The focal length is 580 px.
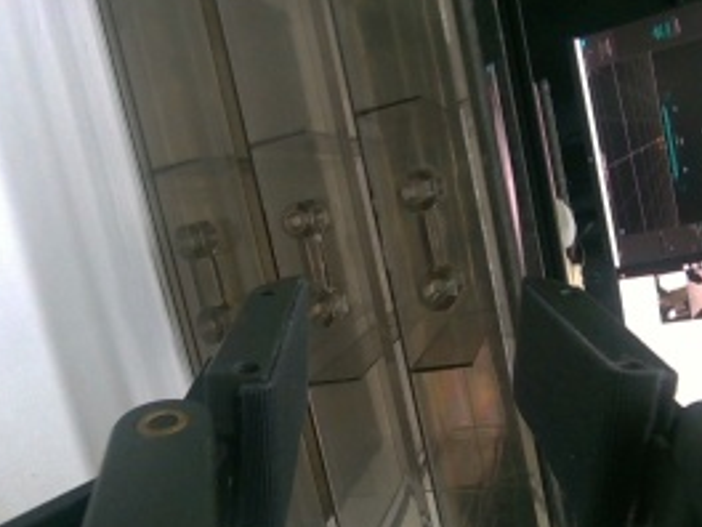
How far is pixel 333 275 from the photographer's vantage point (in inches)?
6.40

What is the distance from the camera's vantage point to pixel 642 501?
7.4 centimetres

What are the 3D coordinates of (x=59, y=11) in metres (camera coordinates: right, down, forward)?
(-0.079, -0.068, 0.159)

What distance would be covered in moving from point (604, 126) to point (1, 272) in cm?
153.0

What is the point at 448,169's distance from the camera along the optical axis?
0.489ft

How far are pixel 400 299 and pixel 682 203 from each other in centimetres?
145.9

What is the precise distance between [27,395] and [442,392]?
0.103m

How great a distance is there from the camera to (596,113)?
1.449 metres

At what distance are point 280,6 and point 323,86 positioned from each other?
0.024m

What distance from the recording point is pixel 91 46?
6.62 inches

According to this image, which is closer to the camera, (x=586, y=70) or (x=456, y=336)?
(x=456, y=336)

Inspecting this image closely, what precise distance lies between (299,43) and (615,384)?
0.122 m

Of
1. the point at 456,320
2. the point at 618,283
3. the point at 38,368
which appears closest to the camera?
the point at 38,368

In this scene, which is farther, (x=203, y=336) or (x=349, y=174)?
(x=203, y=336)

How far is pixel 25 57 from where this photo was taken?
0.477ft

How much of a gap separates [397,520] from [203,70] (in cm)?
14.2

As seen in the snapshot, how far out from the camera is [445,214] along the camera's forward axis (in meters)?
0.150

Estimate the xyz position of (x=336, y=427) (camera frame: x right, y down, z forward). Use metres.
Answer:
(-0.004, 0.049, 0.170)

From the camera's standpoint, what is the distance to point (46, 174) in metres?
0.145

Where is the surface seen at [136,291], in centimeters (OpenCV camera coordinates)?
(-6.2, 0.8, 16.8)

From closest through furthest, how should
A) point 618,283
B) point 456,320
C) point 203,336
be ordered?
1. point 456,320
2. point 203,336
3. point 618,283

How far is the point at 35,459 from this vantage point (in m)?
0.129
